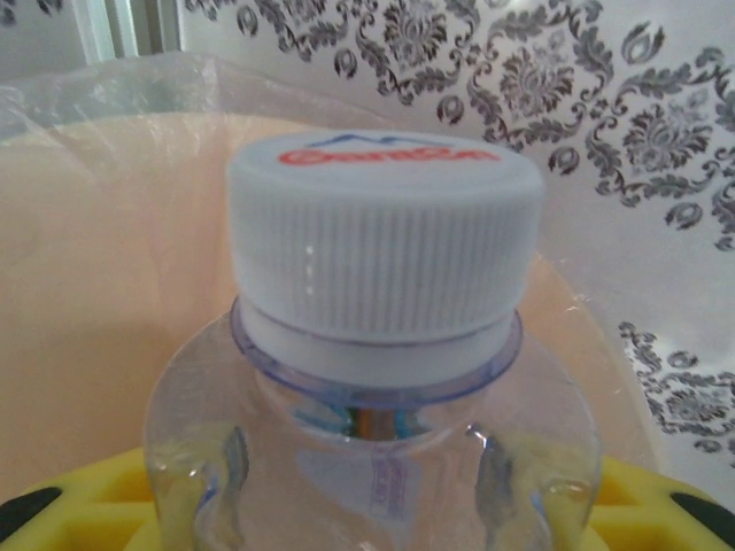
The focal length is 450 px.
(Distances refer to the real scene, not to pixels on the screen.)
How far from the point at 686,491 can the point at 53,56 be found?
31.3cm

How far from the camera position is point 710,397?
0.267m

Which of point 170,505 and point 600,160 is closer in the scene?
point 170,505

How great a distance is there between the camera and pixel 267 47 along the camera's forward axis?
0.804 feet

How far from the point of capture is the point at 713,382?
0.259 meters

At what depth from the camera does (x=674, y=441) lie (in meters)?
0.302

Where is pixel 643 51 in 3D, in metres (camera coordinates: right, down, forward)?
(0.111, -0.089, 0.175)

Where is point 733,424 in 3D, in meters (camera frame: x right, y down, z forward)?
(0.227, 0.088, 0.272)

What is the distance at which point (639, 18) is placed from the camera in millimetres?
170

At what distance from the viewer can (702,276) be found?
222mm

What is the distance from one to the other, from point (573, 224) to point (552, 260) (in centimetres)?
2.6

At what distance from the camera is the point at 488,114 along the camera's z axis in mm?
217

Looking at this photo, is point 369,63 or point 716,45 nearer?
point 716,45

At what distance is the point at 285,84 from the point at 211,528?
24.1 centimetres

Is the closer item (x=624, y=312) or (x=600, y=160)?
(x=600, y=160)

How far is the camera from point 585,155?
210 mm

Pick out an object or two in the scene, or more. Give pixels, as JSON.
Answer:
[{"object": "clear bottle", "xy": [373, 425]}, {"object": "liner", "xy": [103, 103]}]
